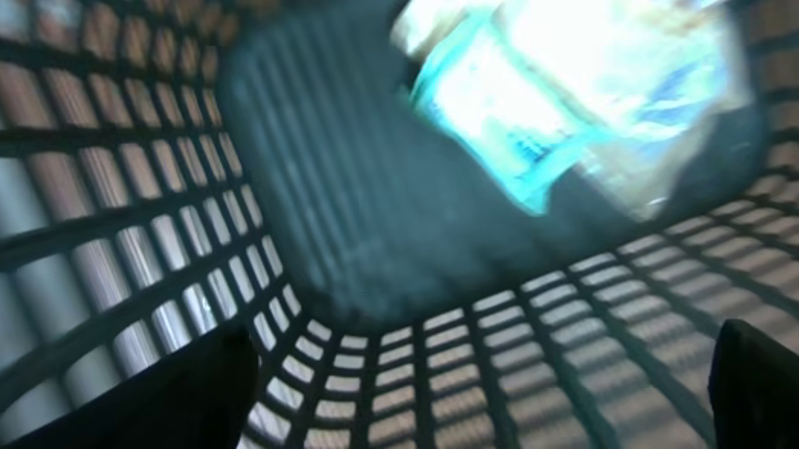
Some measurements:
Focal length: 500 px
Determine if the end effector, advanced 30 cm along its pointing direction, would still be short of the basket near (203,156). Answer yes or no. no
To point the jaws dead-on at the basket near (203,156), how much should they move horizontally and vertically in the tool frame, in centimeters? left by 14.7, then down by 4.4
